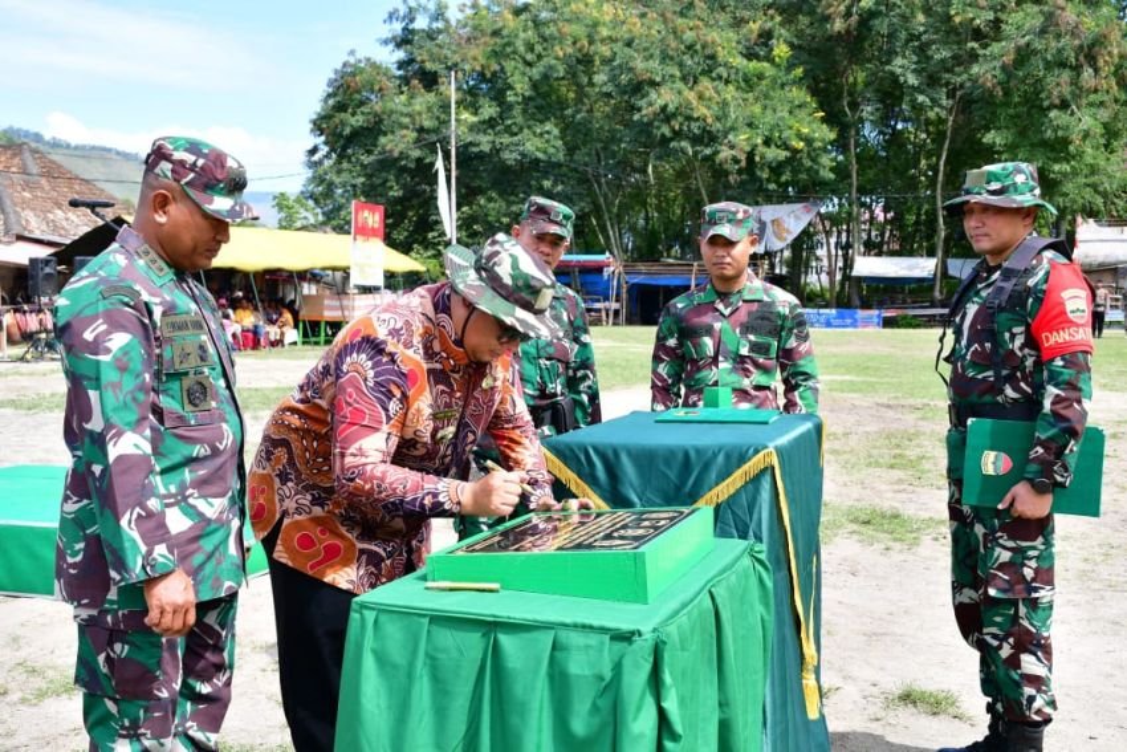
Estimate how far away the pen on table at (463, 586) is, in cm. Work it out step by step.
Endpoints: (425, 585), (501, 587)
True size ≈ 15.1 cm
Size in pixels = sqrt((501 - 425)^2 + (587 - 585)^2) = 76 px
Focal length ≈ 1030 px
Distance = focal length * true size / size in pixels = 1030 * 15.1 / 76 = 204.6 cm
